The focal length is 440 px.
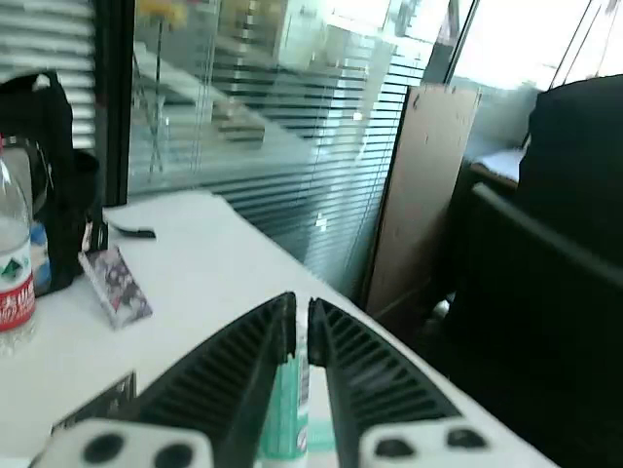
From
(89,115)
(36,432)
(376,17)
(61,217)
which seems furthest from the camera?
(376,17)

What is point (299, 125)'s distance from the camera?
3.424ft

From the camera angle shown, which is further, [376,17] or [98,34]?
[376,17]

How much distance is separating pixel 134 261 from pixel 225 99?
419 mm

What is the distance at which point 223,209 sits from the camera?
2.577 feet

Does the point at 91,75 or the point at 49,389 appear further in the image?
the point at 91,75

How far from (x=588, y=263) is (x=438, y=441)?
620 mm

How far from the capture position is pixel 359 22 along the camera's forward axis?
40.02 inches

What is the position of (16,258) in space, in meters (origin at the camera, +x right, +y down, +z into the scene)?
(-0.286, 0.023, 0.413)

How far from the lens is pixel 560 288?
0.639 meters

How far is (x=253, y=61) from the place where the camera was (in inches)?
34.69

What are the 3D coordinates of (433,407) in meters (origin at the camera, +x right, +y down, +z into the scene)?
(0.023, 0.035, 0.089)

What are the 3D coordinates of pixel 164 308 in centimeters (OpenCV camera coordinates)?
(-19.1, 9.1, 54.0)

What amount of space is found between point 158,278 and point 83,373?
0.550 ft

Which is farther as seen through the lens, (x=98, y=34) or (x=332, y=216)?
(x=332, y=216)

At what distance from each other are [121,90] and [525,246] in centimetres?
67.5

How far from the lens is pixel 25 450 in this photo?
0.361 meters

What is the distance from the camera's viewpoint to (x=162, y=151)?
0.838m

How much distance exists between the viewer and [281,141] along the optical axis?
40.66 inches

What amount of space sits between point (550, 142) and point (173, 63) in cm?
65.5

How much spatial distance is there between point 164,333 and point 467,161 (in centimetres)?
121.1

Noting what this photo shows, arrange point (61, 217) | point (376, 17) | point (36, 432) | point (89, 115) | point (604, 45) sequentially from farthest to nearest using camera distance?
point (604, 45)
point (376, 17)
point (89, 115)
point (61, 217)
point (36, 432)

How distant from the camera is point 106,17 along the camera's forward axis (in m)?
0.634
